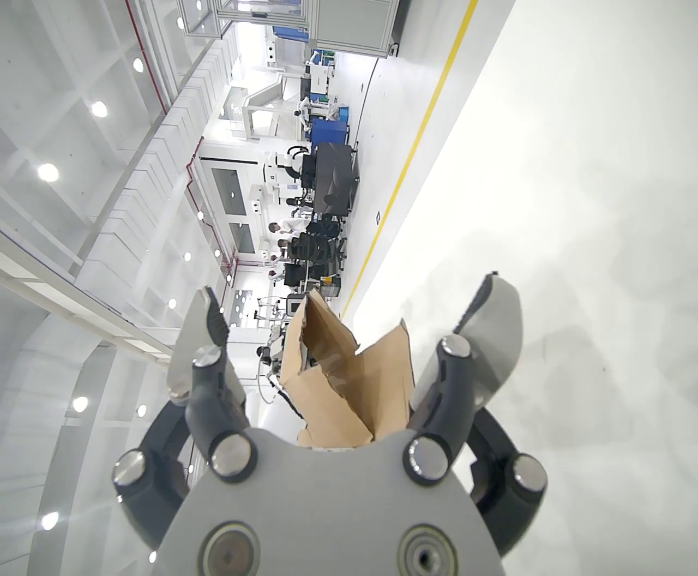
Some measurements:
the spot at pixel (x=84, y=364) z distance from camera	394 centimetres.
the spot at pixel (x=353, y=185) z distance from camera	340 centimetres.
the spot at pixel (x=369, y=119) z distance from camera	298 centimetres.
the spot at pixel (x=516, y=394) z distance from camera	23 centimetres.
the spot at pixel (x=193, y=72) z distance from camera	568 centimetres.
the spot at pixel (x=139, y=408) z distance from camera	456 centimetres.
